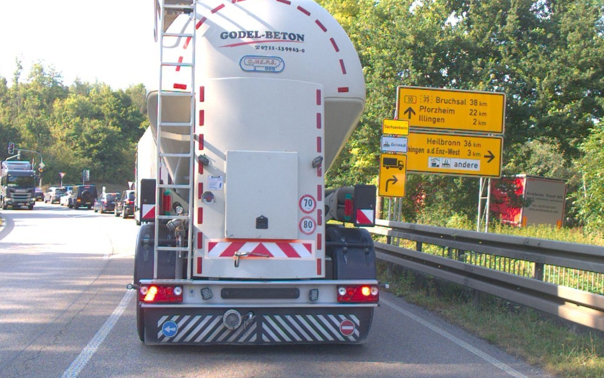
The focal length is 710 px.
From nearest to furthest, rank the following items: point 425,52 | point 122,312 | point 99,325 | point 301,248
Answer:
point 301,248
point 99,325
point 122,312
point 425,52

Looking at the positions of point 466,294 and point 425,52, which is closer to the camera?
point 466,294

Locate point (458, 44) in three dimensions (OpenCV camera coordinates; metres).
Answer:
(5.27, -4.64, 24.42)

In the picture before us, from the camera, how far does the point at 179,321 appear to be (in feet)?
22.9

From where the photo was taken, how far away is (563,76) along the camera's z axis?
946 inches

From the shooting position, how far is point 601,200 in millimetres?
16052

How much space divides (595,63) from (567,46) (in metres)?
1.17

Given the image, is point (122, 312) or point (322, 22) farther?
point (122, 312)

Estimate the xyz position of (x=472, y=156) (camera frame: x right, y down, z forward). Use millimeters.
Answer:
(4242, -773, 18040)

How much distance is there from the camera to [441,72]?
2439cm

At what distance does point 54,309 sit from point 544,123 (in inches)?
722

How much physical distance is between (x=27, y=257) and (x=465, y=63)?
48.7 feet

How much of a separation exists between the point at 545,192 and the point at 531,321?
35.3 meters

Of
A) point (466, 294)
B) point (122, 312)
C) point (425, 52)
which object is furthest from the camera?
point (425, 52)

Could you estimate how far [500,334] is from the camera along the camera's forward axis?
26.6ft

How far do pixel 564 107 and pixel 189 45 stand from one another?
62.5ft

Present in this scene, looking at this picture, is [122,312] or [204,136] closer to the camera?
[204,136]

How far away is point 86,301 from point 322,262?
4850 mm

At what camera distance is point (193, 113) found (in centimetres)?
731

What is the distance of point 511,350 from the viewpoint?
761 centimetres

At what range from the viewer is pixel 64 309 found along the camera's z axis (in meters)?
9.59

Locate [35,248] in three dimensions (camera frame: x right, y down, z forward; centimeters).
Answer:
(-811, 172, 2127)

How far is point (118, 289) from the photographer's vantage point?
11.9 meters
